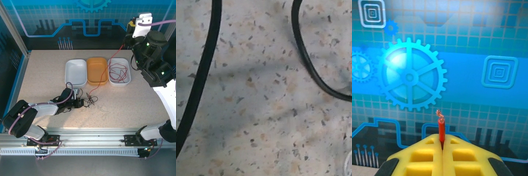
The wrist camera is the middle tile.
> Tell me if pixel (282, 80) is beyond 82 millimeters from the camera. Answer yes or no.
yes
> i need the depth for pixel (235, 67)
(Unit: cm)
11
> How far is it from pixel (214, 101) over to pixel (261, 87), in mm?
21
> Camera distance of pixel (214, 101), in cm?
11
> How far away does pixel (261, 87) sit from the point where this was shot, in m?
0.12
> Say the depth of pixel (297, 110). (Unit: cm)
13
